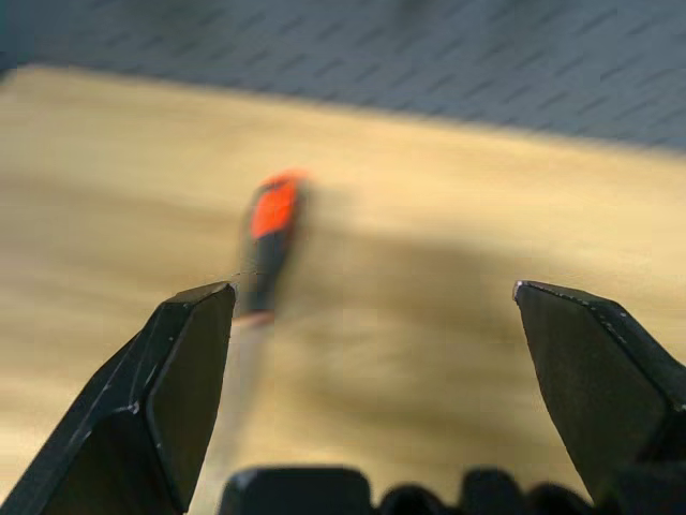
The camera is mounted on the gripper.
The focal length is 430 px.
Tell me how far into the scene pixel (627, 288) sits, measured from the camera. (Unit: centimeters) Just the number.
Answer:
23.2
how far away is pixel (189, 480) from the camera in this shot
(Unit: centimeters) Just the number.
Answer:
7.2
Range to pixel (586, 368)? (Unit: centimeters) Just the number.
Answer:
7.6
